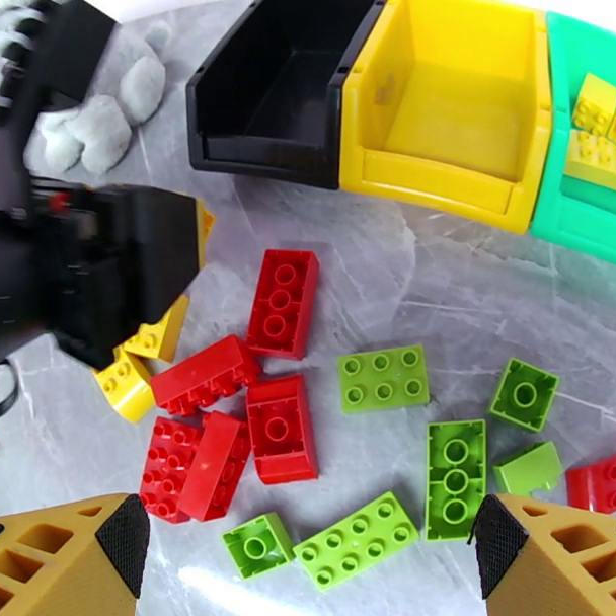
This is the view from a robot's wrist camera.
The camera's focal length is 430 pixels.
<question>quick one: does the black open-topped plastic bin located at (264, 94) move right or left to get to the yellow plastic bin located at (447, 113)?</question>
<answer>right</answer>
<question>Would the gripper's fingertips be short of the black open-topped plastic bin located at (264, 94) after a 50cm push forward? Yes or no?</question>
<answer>no</answer>
